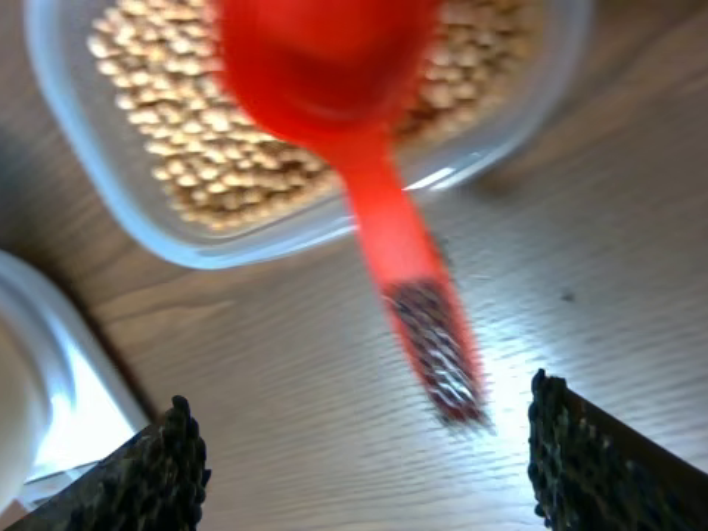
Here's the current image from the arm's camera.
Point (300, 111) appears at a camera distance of 14.8 cm.
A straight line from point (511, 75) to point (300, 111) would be 6.2 cm long.
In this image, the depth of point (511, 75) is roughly 12.8 cm.
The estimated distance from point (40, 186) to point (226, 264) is 17.8 cm.
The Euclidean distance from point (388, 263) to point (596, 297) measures 11.2 cm.
